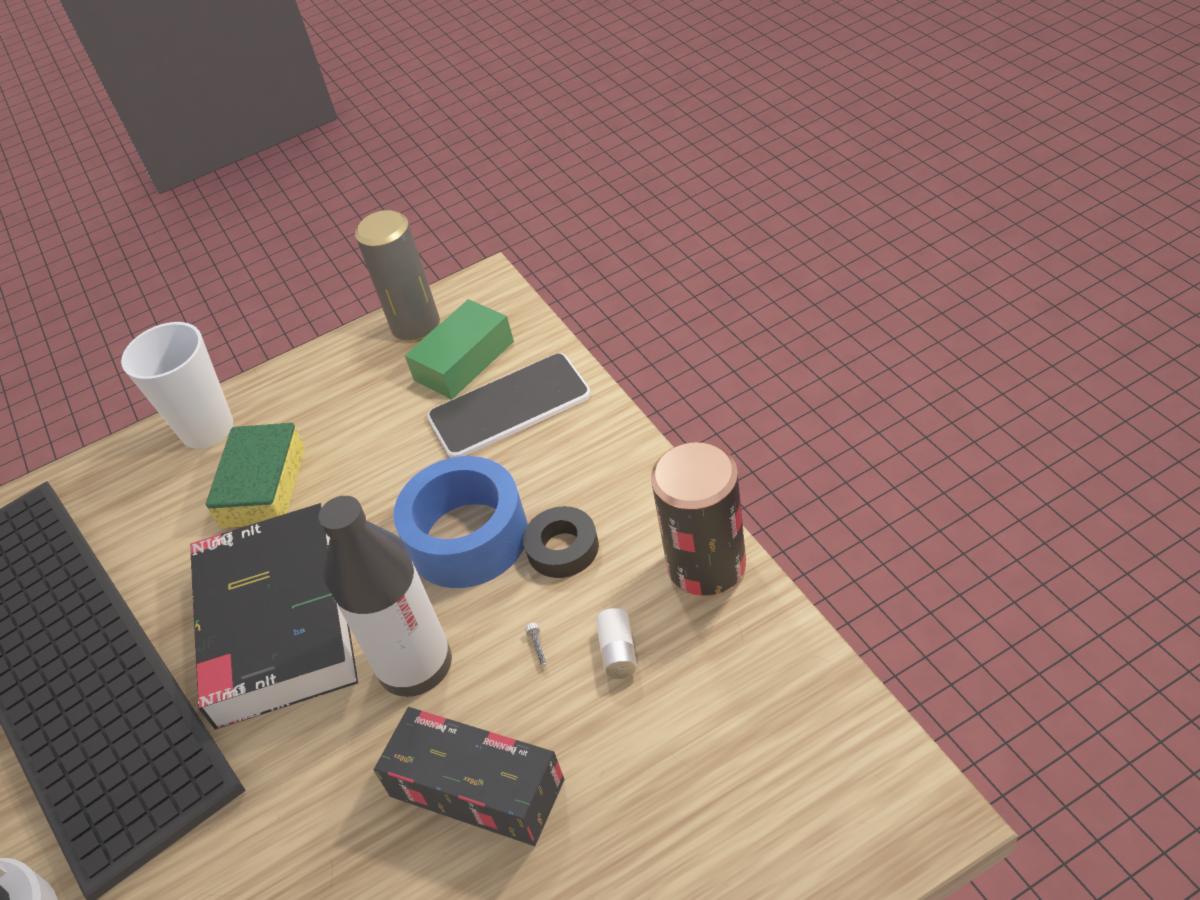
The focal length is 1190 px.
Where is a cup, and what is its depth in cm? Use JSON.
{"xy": [181, 387], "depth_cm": 111.0}
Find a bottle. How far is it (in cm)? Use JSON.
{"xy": [383, 600], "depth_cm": 85.7}
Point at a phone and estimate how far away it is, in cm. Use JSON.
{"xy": [508, 405], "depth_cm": 114.3}
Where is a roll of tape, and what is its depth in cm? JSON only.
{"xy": [448, 495], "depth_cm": 106.1}
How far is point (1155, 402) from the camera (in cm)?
187.8
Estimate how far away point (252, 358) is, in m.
2.28
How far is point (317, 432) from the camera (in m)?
1.17
